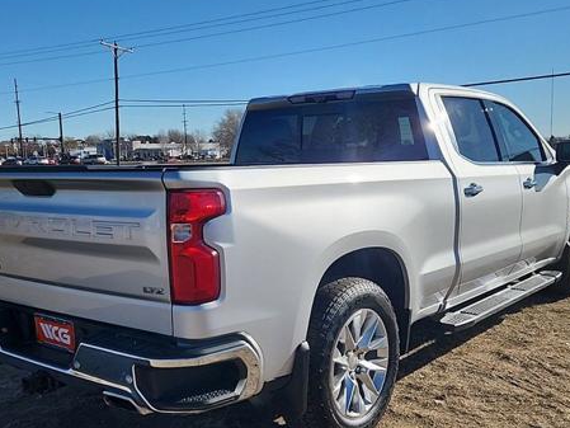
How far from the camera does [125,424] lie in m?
3.64

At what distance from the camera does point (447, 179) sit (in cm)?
403

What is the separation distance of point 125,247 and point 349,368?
140 centimetres

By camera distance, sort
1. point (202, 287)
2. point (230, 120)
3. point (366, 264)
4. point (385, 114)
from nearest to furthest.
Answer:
point (202, 287), point (366, 264), point (385, 114), point (230, 120)

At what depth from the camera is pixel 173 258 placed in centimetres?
253

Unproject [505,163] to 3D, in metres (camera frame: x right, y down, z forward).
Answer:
(1.77, -0.41, 4.94)

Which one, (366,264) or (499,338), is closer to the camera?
(366,264)

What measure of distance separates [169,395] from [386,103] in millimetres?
2737

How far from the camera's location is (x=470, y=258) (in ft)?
14.1

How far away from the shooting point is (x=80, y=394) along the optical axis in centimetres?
410

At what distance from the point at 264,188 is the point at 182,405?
99 centimetres

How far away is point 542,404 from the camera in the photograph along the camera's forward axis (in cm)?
382

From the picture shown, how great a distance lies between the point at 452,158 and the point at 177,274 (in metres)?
2.42

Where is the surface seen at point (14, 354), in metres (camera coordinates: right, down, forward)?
(-1.38, 0.72, 3.11)

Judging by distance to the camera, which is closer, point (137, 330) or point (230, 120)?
point (137, 330)

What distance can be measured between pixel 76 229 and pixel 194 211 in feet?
2.19

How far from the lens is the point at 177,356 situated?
2491mm

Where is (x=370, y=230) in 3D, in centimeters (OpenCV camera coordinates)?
(46, 9, 331)

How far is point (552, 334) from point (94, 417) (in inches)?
146

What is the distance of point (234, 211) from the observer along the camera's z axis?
8.55 ft

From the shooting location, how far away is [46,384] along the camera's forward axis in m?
3.17

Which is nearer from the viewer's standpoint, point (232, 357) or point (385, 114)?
point (232, 357)

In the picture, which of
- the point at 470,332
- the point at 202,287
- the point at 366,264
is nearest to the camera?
the point at 202,287
